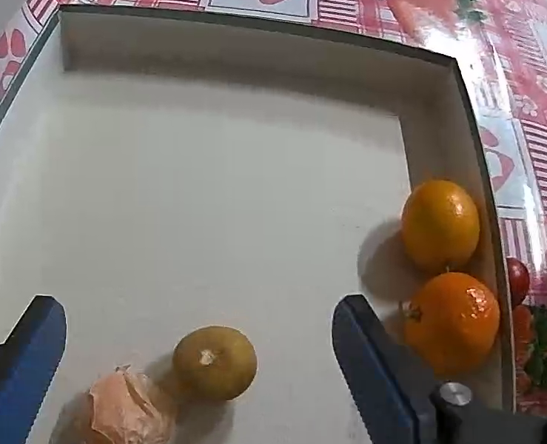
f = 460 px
What's the distance from my viewpoint to the wide white tray at <178, 185>? Measure in millimetres. A rough figure will do. -> The distance between the lens and the wide white tray at <178, 185> is 192 mm.
What distance separates the pale peeled fruit at <123, 418> from the camera? Measure in millimetres. A rough figure will do. -> The depth of the pale peeled fruit at <123, 418> is 122 mm.
What distance separates the small yellow-brown fruit at <214, 362> from the camera? Measure in millimetres. A rough figure will do. -> Judging by eye, the small yellow-brown fruit at <214, 362> is 138 mm from the camera.
Pixel <35, 115> is how far from the camera? Measure in millimetres. A rough figure will do. -> Relative to the camera, pixel <35, 115> sits at a depth of 189 mm.
From where this photo was taken, how far away is pixel <17, 443>? Measure in millimetres. A rough figure will do. -> Pixel <17, 443> has a depth from the camera of 72 mm.
In this picture, how far from the camera is pixel <166, 367>? Measure in millimetres. A rough figure will do. -> Looking through the camera, pixel <166, 367> is about 156 mm away.
